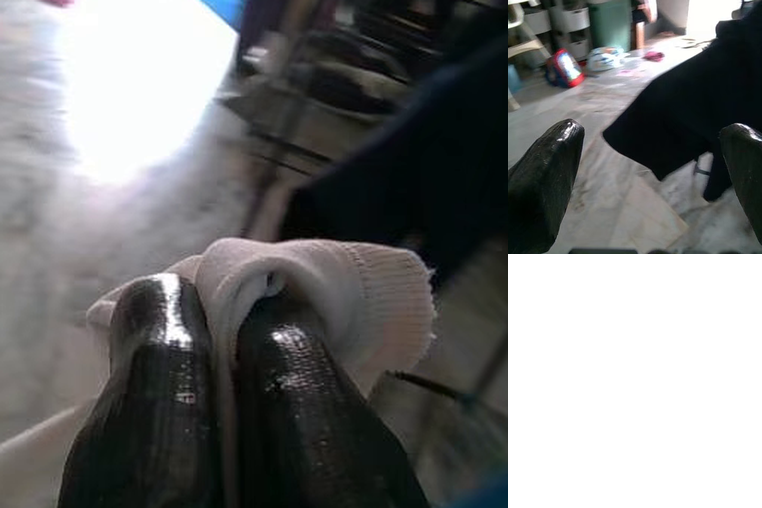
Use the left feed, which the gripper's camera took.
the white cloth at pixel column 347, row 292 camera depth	9.2 centimeters
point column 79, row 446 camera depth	6.3 centimeters
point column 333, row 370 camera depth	6.9 centimeters
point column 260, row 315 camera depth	8.0 centimeters
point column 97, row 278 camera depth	111.1 centimeters
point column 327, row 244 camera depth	9.7 centimeters
